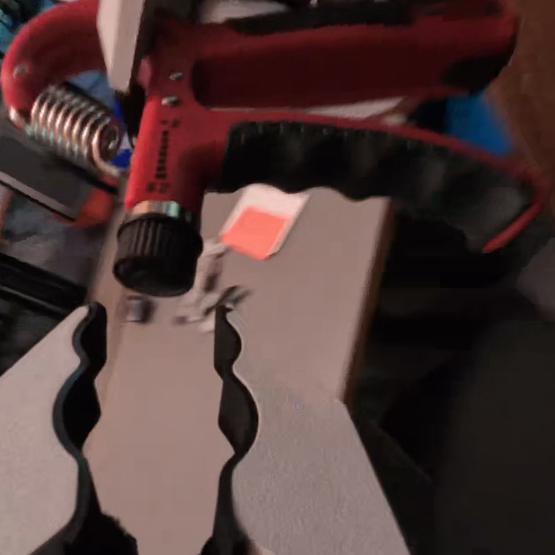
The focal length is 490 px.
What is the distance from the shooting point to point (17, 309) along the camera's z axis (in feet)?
10.19

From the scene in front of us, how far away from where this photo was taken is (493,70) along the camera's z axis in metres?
0.19

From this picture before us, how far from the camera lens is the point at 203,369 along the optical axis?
833 mm

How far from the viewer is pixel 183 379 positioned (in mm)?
853

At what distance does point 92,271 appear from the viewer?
9.723 ft

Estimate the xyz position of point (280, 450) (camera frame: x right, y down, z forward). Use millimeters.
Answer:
(0, 31, 85)

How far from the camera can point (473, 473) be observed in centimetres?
70.6

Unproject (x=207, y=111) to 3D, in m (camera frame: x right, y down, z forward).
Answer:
(-0.022, -0.046, 0.149)

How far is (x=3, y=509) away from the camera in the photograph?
0.06 meters

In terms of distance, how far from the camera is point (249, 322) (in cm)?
82.2

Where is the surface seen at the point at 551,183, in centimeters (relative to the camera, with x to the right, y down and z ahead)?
(33.8, -10.8, 77.4)

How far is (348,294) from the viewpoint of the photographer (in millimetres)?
728
